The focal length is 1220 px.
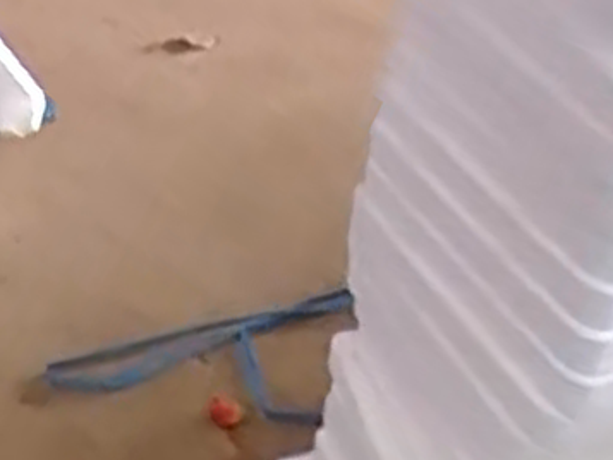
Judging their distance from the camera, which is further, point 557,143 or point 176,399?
point 176,399

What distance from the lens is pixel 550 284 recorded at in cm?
70.5

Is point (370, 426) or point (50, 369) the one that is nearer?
point (370, 426)

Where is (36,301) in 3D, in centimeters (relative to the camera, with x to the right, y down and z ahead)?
(-31.3, 8.3, 139.9)

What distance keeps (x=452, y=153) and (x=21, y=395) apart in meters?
0.631

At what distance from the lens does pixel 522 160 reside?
2.363 feet

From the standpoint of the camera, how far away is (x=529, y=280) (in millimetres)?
719

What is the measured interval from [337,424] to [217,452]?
247 millimetres

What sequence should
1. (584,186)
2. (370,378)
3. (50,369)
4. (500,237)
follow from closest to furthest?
(584,186), (500,237), (370,378), (50,369)

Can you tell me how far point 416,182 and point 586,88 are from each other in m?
0.197

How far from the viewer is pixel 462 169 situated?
0.780 metres

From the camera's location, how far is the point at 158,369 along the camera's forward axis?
4.282 ft

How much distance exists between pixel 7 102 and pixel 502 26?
40.64 inches

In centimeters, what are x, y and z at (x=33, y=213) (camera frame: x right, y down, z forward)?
(-36.4, -2.2, 160.1)

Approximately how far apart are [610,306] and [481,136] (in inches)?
5.64

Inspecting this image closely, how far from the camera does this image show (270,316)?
137.5cm

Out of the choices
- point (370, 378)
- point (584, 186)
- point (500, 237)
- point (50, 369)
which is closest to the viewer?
point (584, 186)

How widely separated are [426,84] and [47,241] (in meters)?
0.858

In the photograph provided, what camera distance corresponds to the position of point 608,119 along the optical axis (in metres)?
0.634

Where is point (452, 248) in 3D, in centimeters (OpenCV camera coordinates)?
(9.4, 1.2, 79.6)

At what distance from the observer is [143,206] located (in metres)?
1.632

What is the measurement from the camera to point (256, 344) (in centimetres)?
137.2

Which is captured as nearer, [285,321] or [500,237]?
[500,237]
